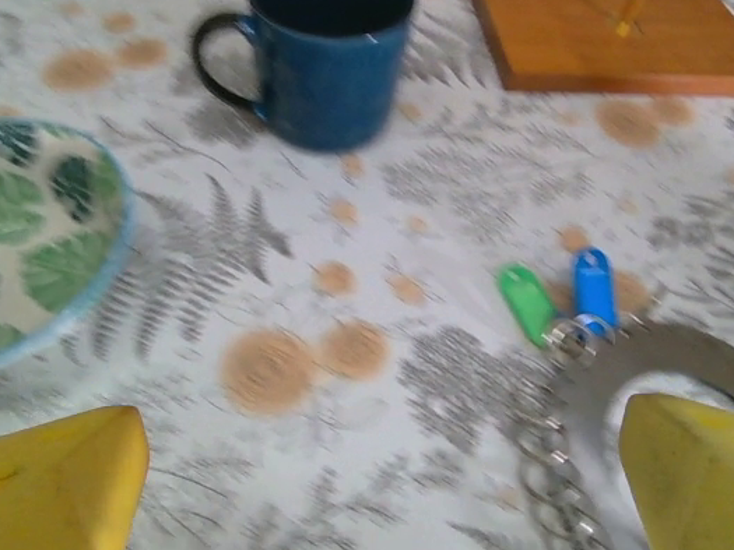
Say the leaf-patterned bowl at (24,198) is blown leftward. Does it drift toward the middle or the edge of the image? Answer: The edge.
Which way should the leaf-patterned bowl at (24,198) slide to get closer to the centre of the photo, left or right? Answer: Right.
